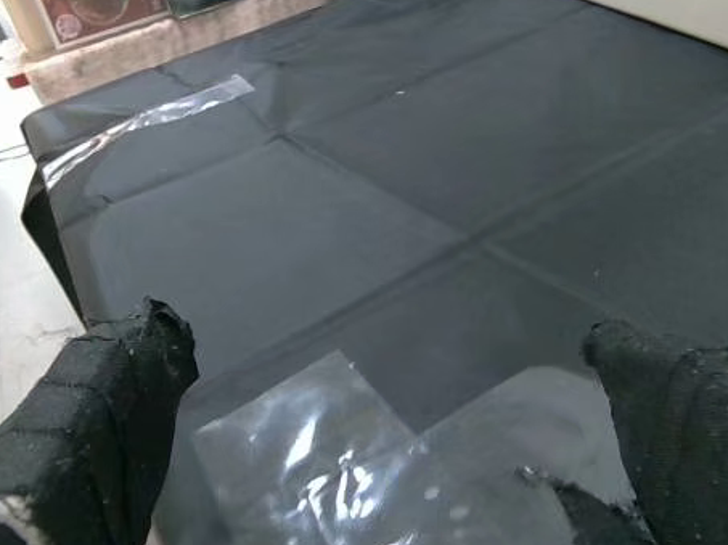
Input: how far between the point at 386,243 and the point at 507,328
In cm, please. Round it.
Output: 8 cm
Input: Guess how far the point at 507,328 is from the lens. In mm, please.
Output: That's 209 mm.
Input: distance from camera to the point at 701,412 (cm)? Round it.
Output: 8 cm.
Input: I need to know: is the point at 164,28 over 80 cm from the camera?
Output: yes
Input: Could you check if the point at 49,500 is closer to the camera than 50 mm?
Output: no
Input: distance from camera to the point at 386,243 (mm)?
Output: Maybe 270 mm.
